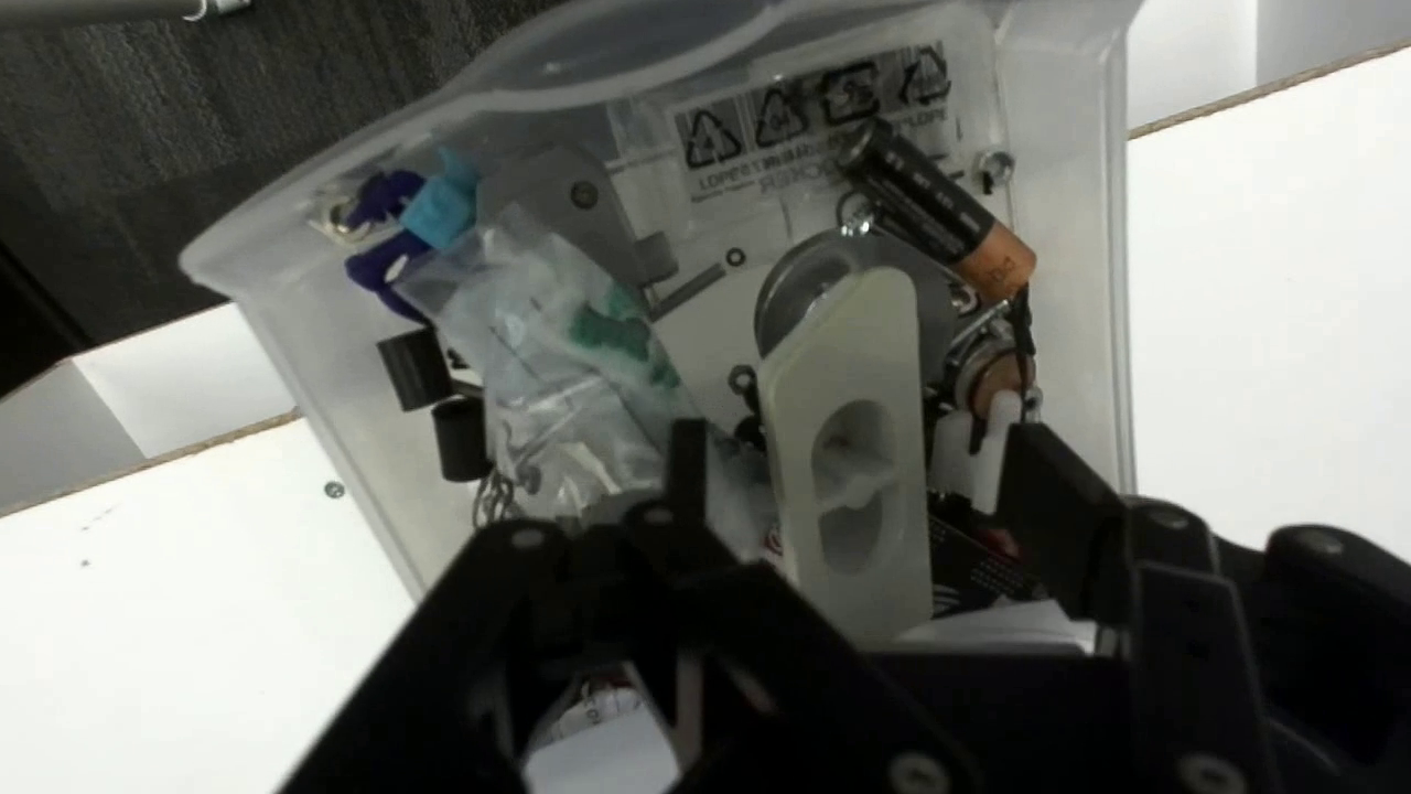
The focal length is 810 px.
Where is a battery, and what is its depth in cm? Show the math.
Location: (952, 227)
Opposite edges: (852, 137), (1020, 288)
Apparent size = √((1020 - 852)² + (288 - 137)²) = 226 px
Actual size ≈ 5.0 cm
Distance = focal length × actual size / apparent size = 810 × 5.0 / 226 = 17.9 cm
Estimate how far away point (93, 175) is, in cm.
100.2
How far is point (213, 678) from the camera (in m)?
0.359
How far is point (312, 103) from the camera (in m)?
0.991
